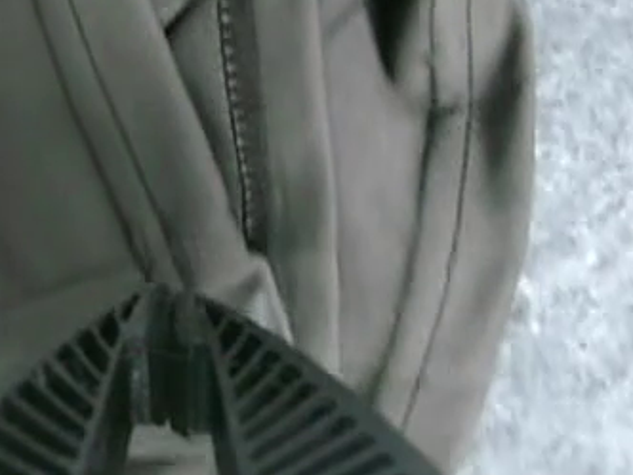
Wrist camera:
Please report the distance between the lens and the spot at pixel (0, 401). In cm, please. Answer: Roughly 9.9 centimetres from the viewpoint.
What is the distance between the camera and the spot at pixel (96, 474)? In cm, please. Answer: Depth: 9.7 centimetres.
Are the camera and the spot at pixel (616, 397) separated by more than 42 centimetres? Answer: no
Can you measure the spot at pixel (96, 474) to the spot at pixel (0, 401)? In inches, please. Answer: Estimated: 0.5 inches.
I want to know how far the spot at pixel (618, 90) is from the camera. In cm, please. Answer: I'd estimate 18.0 centimetres.
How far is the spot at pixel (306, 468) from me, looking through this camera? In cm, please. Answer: I'd estimate 9.5 centimetres.
